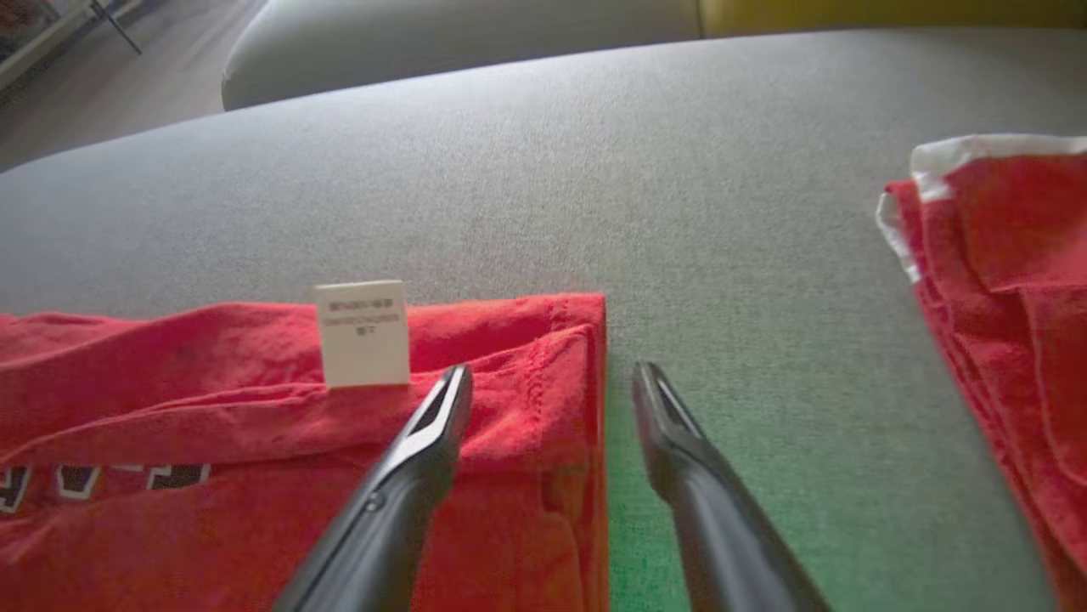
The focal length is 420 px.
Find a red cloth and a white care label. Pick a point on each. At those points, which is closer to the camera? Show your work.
Red cloth: pixel (190, 389), depth: about 15.5 cm
White care label: pixel (360, 307), depth: about 12.8 cm
Comparison: 12.8 < 15.5
Closer: white care label
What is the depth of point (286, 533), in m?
0.132
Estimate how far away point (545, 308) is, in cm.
14.5
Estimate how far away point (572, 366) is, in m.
0.127
